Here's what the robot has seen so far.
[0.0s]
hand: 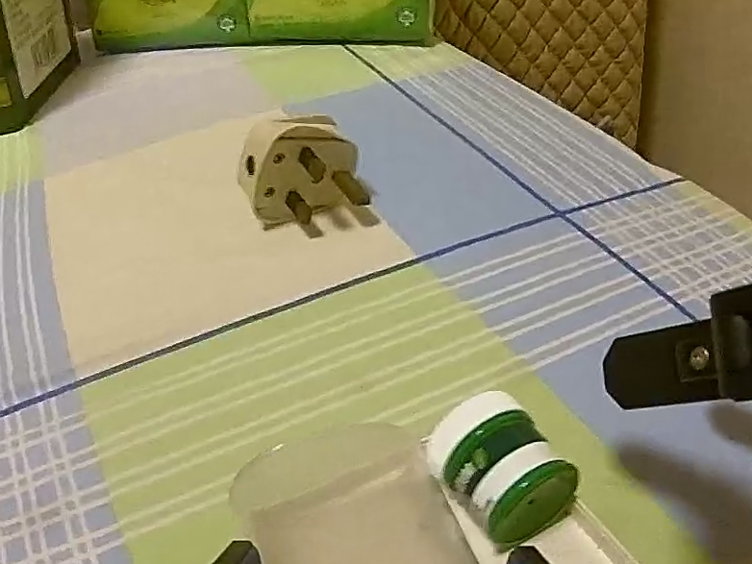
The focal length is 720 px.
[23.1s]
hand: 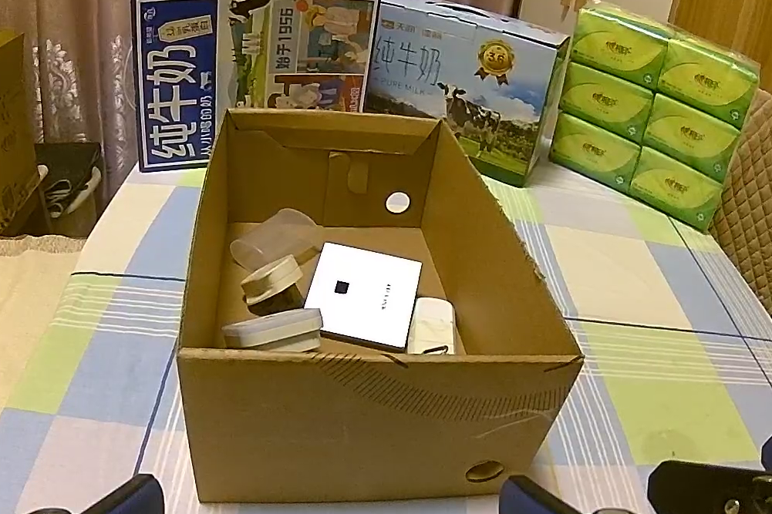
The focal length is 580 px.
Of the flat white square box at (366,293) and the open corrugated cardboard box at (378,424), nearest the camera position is the open corrugated cardboard box.
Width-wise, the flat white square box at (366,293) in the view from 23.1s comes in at 0.089 m.
